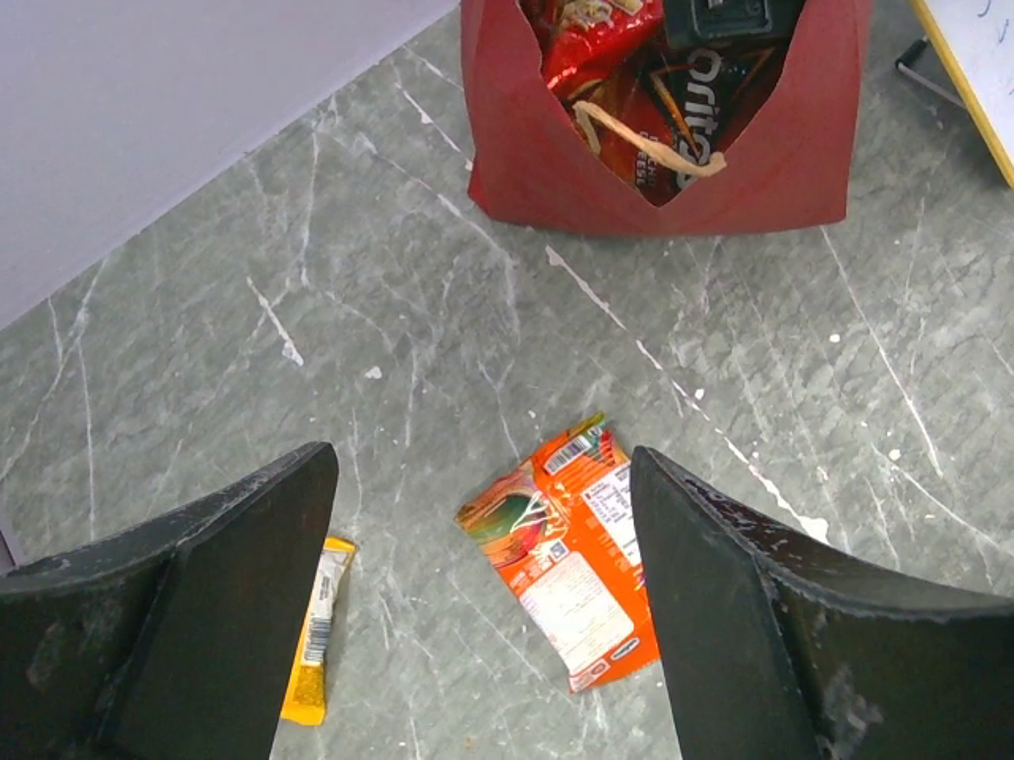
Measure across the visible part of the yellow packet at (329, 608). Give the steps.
Actual size ≈ 12.7 cm
Opposite edges: (301, 722), (346, 542)
Size in the image = sqrt((346 - 301)^2 + (722 - 542)^2) = 186 px
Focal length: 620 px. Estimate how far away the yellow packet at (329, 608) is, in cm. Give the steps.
Depth = focal length * actual size / size in the image = 620 * 12.7 / 186 = 42.3 cm
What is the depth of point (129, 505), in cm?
50.9
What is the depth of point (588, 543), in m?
0.420
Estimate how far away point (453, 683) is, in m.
0.438
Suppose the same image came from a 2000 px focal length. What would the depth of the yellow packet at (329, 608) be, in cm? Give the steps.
Depth = focal length * actual size / size in the image = 2000 * 12.7 / 186 = 136.6 cm
